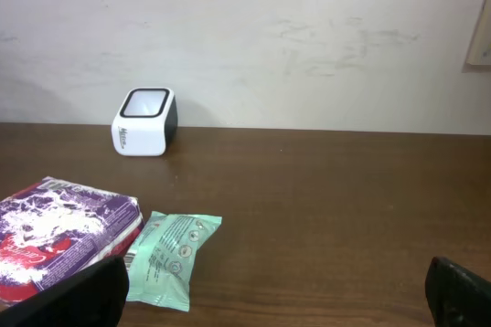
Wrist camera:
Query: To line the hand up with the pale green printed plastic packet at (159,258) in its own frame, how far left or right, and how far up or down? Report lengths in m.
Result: It's 0.101 m to the left and 0.114 m down.
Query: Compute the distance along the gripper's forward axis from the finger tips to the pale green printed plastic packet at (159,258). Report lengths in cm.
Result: That'd be 13.0 cm.
